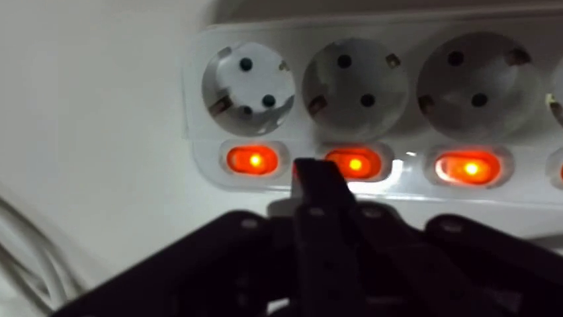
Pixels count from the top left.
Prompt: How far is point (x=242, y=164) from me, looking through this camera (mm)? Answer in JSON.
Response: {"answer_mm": 210}

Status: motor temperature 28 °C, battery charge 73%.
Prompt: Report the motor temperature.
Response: The motor temperature is 28 °C.

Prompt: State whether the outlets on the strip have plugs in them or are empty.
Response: Empty in view

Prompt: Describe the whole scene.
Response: A white power strip with round sockets lies across the upper part of a pale surface, with a glowing orange-red switch below each of the sockets. A dark gripper reaches in from the bottom edge, its tip near one of the switches. Pale cables run along the lower left.

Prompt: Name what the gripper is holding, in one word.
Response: Nothing

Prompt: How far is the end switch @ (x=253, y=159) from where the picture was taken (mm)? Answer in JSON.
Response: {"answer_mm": 208}

